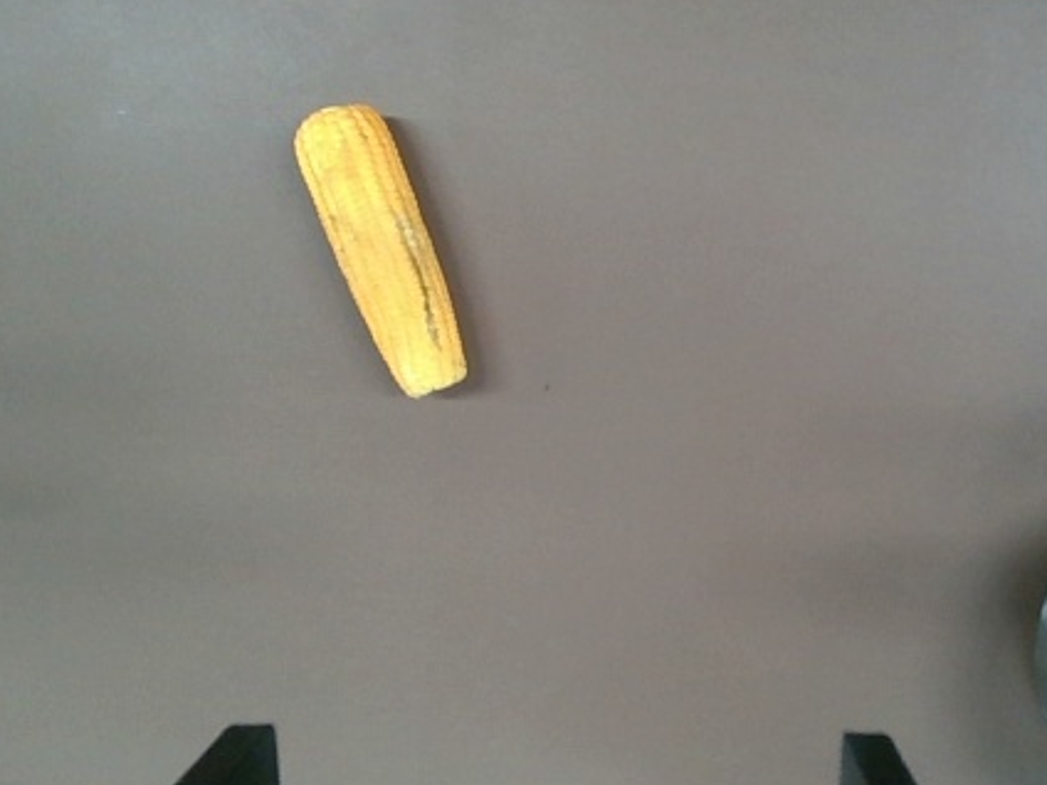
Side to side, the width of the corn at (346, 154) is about 5 centimeters.
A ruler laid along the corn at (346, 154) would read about 15 centimeters.
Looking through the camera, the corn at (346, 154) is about 47 centimeters away.
